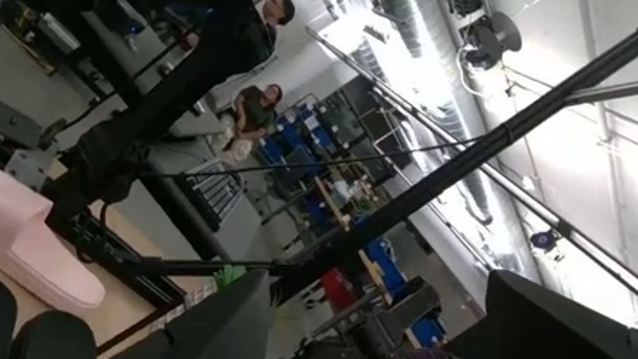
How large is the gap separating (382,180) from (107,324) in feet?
14.451

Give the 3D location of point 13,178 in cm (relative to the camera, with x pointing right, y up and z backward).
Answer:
(-39.9, 0.0, -62.3)

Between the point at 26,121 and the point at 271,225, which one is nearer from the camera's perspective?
the point at 26,121

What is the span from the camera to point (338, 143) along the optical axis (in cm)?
506.8

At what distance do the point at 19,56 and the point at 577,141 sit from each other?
13.167ft

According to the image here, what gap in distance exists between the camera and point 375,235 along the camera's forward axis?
2.742ft

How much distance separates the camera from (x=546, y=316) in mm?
79

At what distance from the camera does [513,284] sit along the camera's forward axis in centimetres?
9.3

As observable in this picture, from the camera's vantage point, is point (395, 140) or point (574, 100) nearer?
point (574, 100)

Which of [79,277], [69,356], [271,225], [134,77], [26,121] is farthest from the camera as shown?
[271,225]

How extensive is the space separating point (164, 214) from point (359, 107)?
4240 millimetres

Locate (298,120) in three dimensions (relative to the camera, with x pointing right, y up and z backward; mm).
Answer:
(-215, 628, -5074)

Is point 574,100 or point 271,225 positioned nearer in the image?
point 574,100

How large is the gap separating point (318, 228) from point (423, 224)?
4.036 feet

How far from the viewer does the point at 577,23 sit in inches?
120.48

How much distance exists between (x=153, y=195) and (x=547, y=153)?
3.949 metres

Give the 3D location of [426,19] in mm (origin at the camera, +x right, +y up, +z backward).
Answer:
(1066, 1571, -4609)

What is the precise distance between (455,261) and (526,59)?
7.524ft

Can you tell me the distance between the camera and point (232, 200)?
1.305m

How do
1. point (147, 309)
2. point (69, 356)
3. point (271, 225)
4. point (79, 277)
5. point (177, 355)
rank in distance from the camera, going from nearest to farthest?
point (177, 355)
point (69, 356)
point (79, 277)
point (147, 309)
point (271, 225)

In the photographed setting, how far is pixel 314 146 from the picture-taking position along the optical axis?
16.498ft

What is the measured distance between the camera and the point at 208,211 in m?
1.056

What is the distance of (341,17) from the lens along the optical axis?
5.116m
